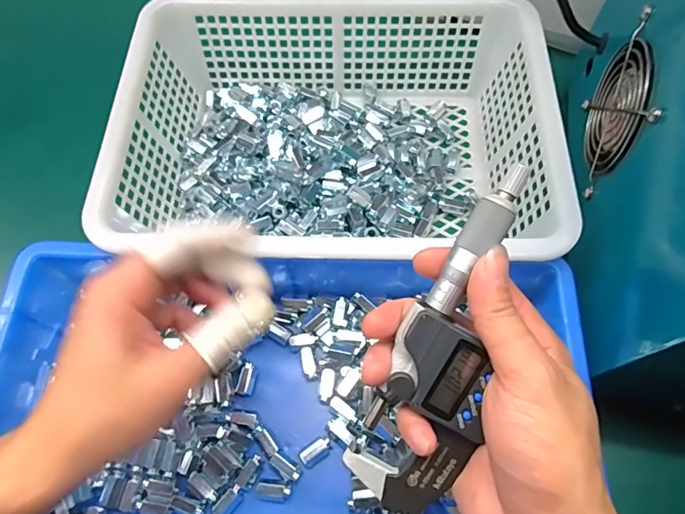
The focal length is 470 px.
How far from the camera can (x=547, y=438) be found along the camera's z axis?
171 mm

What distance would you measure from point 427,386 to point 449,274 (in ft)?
0.166

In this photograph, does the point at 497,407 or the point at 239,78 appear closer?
the point at 497,407

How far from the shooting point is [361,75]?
0.429 m

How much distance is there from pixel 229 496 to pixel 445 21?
39.3 centimetres

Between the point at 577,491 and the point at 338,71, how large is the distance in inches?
14.59

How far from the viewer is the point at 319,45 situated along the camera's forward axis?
410mm

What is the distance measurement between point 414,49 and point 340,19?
6.9 cm

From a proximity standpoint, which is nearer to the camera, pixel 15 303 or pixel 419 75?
pixel 15 303

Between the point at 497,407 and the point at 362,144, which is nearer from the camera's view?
the point at 497,407

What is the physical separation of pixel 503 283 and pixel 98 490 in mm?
285

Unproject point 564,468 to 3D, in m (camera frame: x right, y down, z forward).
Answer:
(0.080, 0.076, 0.169)

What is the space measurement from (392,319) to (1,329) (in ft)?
0.828

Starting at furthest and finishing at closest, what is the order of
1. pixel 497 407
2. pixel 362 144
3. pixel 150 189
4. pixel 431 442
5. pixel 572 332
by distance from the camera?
1. pixel 362 144
2. pixel 150 189
3. pixel 572 332
4. pixel 431 442
5. pixel 497 407

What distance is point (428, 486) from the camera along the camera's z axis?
220 mm

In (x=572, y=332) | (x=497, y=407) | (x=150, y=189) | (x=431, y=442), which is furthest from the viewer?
(x=150, y=189)

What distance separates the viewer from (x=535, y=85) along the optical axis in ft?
1.145

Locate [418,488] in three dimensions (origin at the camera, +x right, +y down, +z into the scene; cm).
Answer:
(3.6, 10.8, 22.0)

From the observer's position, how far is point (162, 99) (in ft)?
1.255

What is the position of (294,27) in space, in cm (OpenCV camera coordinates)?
(-4.0, -19.3, 39.7)

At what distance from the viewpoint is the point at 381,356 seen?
215 mm

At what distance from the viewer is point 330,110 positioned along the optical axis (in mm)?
428

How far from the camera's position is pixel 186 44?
40.6 centimetres
